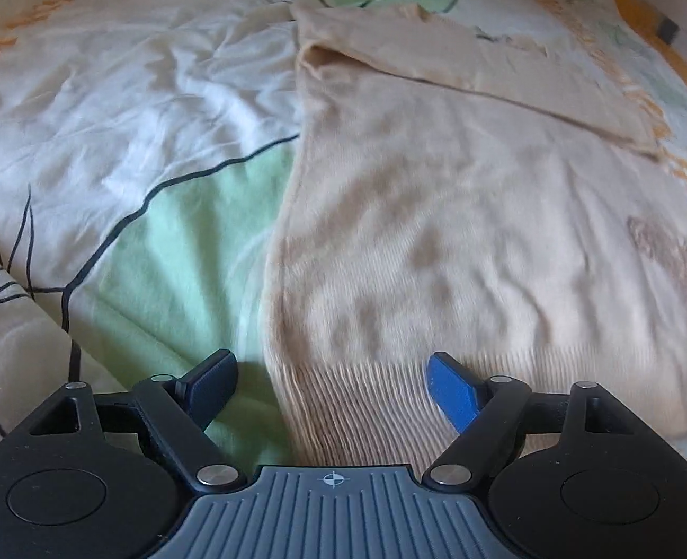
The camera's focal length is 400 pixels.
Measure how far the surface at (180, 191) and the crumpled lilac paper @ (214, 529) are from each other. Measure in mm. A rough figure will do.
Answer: This image doesn't seem to have a crumpled lilac paper in it.
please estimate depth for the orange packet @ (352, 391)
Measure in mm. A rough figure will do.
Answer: The camera can't see the orange packet from here.
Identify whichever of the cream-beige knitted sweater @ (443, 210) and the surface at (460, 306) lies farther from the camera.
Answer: The cream-beige knitted sweater @ (443, 210) is the more distant one.
